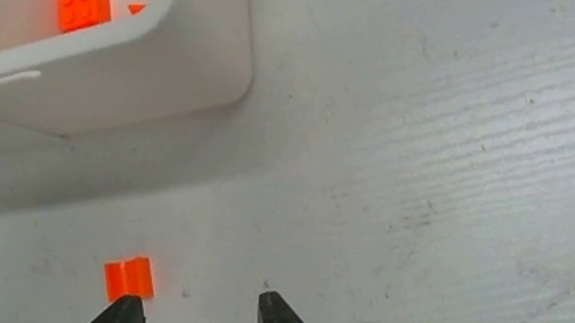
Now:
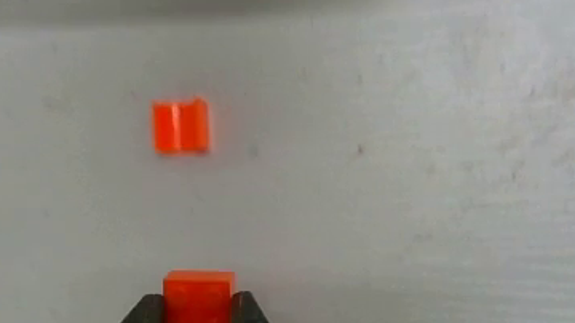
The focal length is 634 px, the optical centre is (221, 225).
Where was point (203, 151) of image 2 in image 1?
[148, 296]
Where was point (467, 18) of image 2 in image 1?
[333, 173]
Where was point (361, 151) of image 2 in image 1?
[267, 285]
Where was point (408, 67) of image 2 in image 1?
[294, 216]
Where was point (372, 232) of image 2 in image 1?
out of view
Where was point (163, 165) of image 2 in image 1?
hidden
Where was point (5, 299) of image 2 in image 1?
out of view
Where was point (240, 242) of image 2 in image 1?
out of view
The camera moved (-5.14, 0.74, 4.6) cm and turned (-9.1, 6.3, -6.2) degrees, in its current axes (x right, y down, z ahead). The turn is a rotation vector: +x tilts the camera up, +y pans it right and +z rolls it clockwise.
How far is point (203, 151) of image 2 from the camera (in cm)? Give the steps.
Match in image 1: (148, 296)
Lens distortion: small
Corrected for the turn = (148, 296) rotated by (9.1, -6.3, 6.2) degrees = (75, 183)
Disparity in x = 75 - 203 = -128 px
Pixels from centre = 75 - 221 = -146 px
Depth = (focal length · move right - pixels from centre · move ahead) / disparity = (634 · (-5.14) - (-146) · 4.6) / (-128) = (-3258.76 - (-671.6)) / (-128) = -2587.16 / (-128) = 20.2 cm
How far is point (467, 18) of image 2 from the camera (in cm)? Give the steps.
Match in image 1: (333, 173)
Lens distortion: small
Corrected for the turn = (333, 173) rotated by (9.1, -6.3, 6.2) degrees = (275, 80)
Disparity in x = 275 - 467 = -192 px
Pixels from centre = 275 - 221 = 54 px
Depth = (focal length · move right - pixels from centre · move ahead) / disparity = (634 · (-5.14) - 54 · 4.6) / (-192) = (-3258.76 - 248.4) / (-192) = -3507.16 / (-192) = 18.3 cm
